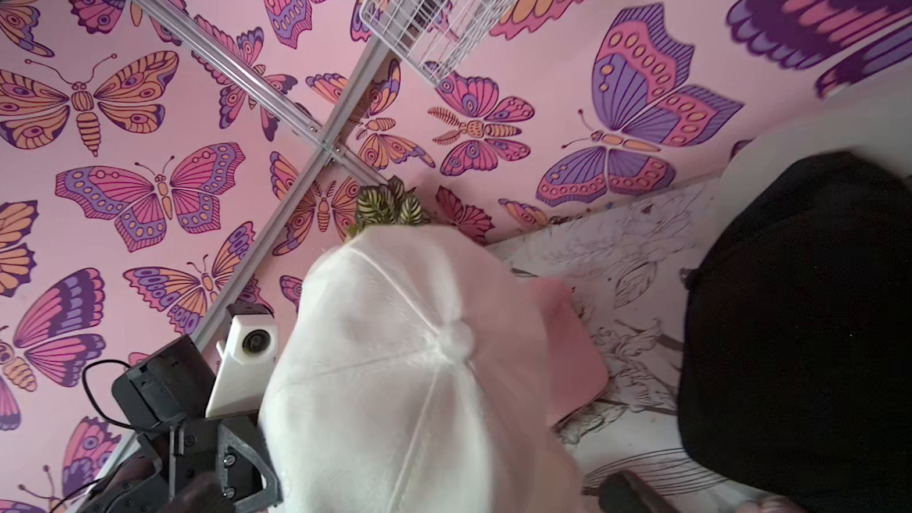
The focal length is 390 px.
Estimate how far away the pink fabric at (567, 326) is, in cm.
47.0
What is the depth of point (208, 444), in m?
0.289
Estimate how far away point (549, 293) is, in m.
0.492
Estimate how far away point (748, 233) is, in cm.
27.7
